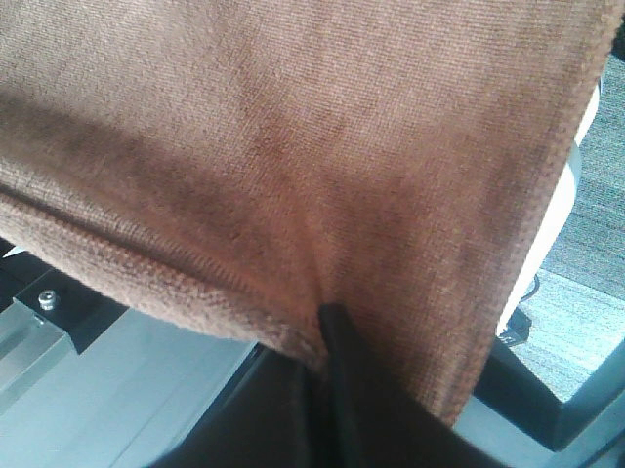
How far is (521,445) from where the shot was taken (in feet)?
0.764

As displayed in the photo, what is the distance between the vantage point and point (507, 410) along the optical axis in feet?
0.767

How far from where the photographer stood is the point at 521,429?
230mm

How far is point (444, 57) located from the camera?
0.134m

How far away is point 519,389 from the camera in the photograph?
0.778 ft

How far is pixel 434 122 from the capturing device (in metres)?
0.133

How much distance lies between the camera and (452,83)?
5.25 inches

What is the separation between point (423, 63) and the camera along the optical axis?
13.5cm

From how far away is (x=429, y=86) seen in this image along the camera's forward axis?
13.4cm
